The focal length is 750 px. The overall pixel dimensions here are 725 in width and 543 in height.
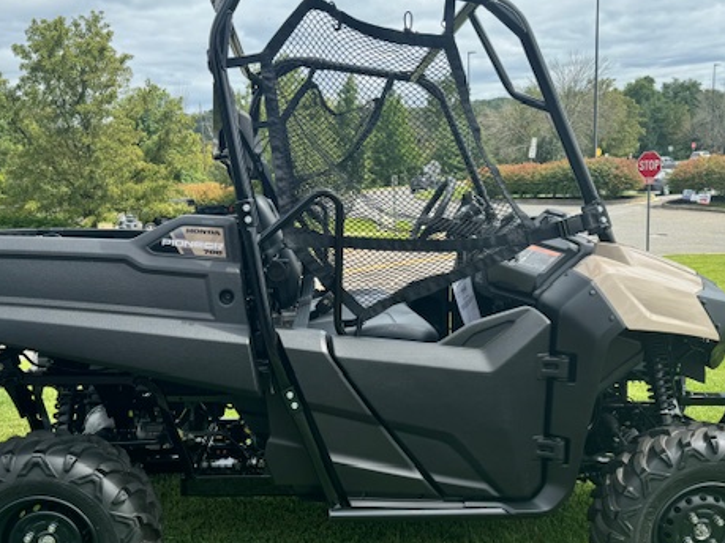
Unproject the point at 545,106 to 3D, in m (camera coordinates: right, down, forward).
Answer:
(0.71, -0.64, 2.99)

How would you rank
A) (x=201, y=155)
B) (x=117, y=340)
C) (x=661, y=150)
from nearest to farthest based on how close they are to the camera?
(x=117, y=340) → (x=201, y=155) → (x=661, y=150)

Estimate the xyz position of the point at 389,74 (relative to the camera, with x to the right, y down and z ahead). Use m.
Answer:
(0.10, -0.76, 2.95)

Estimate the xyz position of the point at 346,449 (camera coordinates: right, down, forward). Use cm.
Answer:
(-6, 68, 285)

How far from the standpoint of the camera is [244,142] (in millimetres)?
3239

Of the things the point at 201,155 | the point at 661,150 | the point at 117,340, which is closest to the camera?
the point at 117,340

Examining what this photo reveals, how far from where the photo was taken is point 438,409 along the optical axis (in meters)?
2.82

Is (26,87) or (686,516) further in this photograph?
(26,87)

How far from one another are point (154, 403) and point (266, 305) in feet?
3.68

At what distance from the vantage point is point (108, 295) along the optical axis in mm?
2797

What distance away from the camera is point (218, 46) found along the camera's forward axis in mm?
2752

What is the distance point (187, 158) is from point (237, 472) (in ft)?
60.6

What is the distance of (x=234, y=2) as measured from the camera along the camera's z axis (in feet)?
8.83

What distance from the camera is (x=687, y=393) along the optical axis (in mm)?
3546

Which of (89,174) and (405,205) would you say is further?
(89,174)

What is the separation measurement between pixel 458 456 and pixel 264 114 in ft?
5.03

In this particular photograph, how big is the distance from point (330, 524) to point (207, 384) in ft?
4.02

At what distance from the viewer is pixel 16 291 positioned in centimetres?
277

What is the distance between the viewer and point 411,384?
2.80 m

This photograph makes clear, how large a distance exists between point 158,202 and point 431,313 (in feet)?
54.9

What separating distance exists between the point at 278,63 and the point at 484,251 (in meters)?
1.05

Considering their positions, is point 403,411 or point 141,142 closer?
point 403,411

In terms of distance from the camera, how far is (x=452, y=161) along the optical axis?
9.74ft
